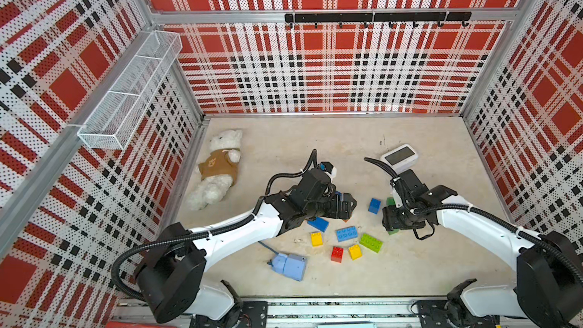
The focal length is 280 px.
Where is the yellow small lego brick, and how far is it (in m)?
(354, 251), 0.848 m
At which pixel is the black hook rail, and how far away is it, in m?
(439, 18), 0.903 m
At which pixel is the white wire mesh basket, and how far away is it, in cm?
(110, 125), 69.4 cm
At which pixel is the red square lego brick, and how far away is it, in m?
(337, 253), 0.821 m
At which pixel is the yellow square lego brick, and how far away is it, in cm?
(316, 238), 86.7 cm
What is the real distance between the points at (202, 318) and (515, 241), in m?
0.759
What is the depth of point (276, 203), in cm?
60.6
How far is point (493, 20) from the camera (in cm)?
95.2
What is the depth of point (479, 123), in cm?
118.7
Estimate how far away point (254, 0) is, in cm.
89.1
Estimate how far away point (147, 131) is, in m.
0.916
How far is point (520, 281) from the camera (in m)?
0.445
